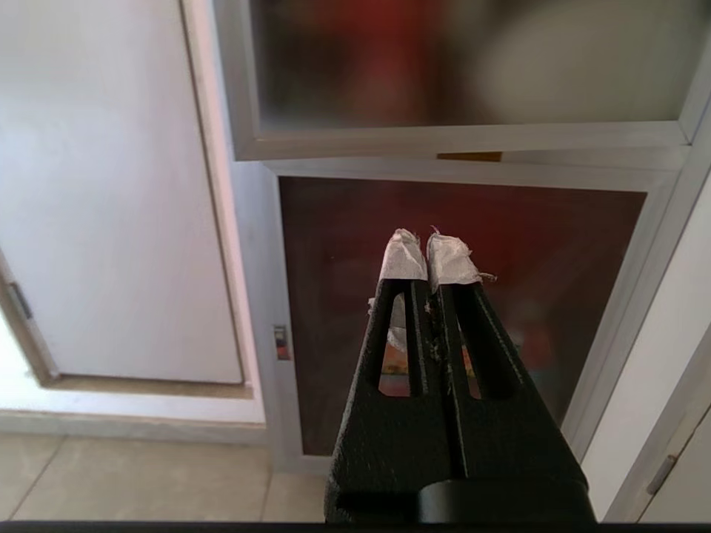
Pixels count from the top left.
Q1. How far does the camera sit from point 35,463? (in m)
A1. 1.31

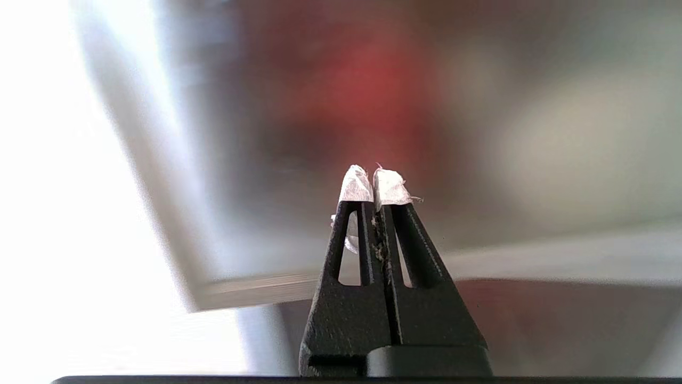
Q2. How far does the camera sit from point 523,111? (in m)
A2. 0.29

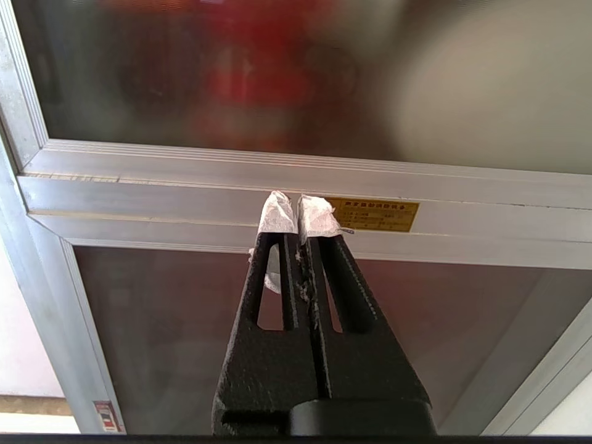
Q3. How far does the camera sit from point 169,65? (in m)
A3. 0.29

